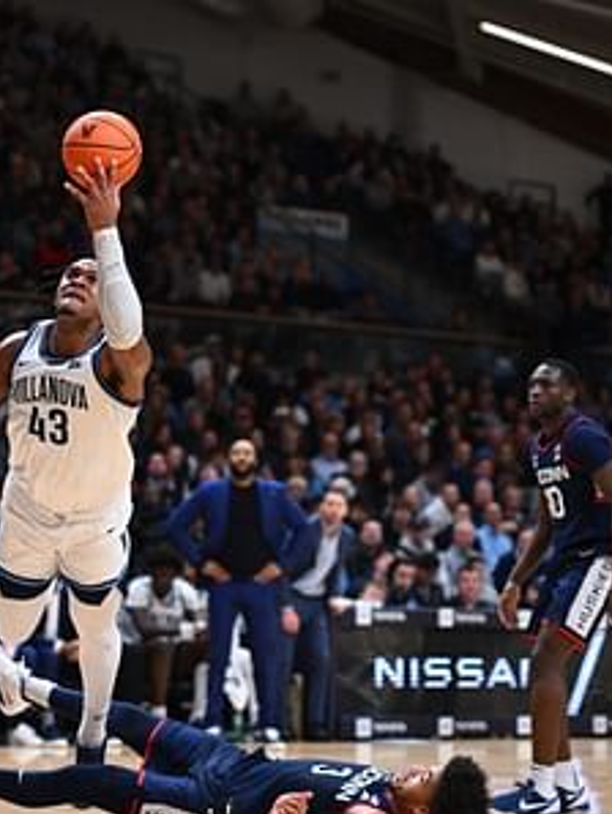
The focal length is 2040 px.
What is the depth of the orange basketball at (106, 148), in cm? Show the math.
Edge pixels: (60, 148), (143, 148)
Real size ≈ 30.7 cm
Size in the image = 143 − 60 = 83 px
Distance = focal length × real size ÷ size in the image = 2040 × 30.7 ÷ 83 = 754.6 cm
